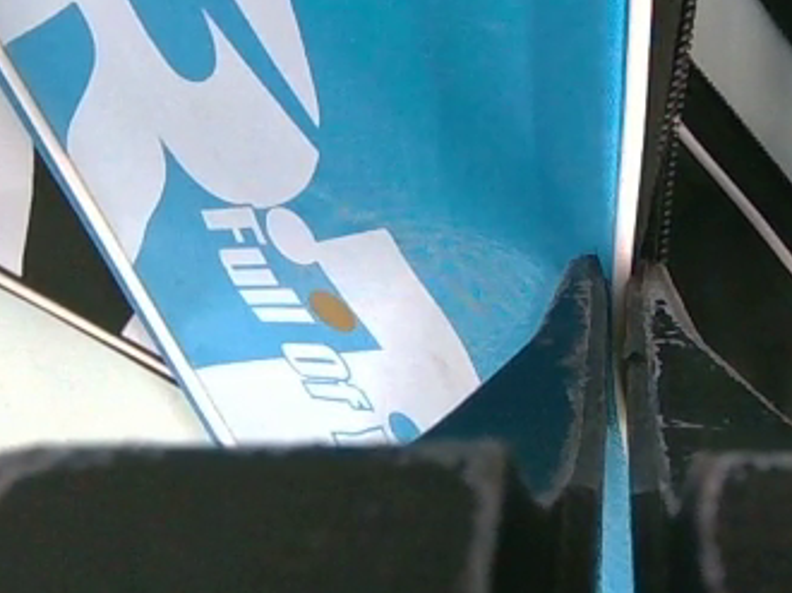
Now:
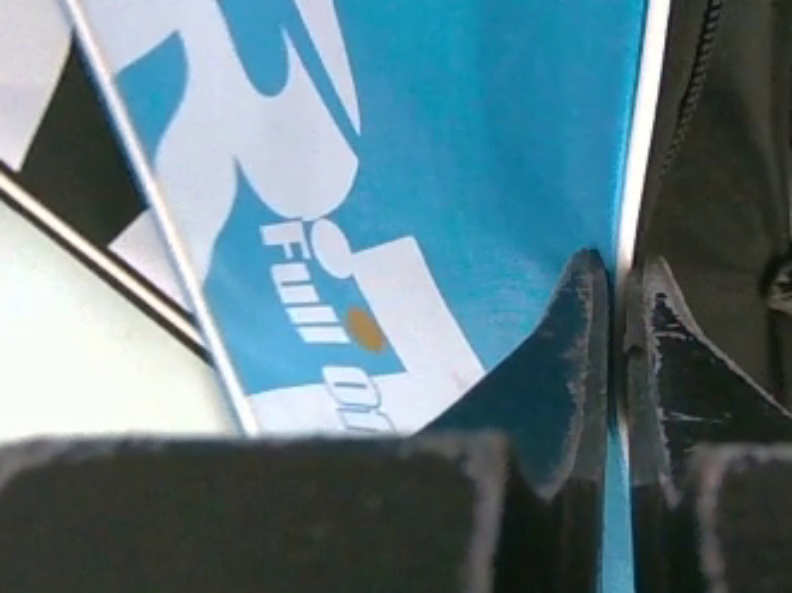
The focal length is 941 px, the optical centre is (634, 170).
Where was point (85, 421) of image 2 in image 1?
hidden
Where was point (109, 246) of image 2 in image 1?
[121, 329]
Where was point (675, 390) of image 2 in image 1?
on the gripper
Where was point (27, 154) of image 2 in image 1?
[24, 255]
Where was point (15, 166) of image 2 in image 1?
[17, 268]
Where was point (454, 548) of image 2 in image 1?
on the gripper
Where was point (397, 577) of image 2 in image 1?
on the gripper
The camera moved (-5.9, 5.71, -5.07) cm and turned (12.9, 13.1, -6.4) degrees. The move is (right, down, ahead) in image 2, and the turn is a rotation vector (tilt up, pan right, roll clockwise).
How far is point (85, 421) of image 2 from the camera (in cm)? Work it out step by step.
In image 1: hidden, so can't triangulate
Depth by eye ≈ 26.3 cm
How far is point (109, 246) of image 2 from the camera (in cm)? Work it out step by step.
In image 1: (121, 329)
Lens distortion: small
Corrected for the turn = (121, 329) rotated by (-12.9, -13.1, 6.4) degrees = (-289, 523)
Parallax in x = -289 − 109 = -398 px
Pixels from centre = -289 − 634 = -923 px
Depth = (focal length × move right − pixels from centre × move ahead) / parallax = (941 × (-5.9) − (-923) × (-5.07)) / (-398) = (-5551.9 − 4679.61) / (-398) = -10231.51 / (-398) = 25.7 cm
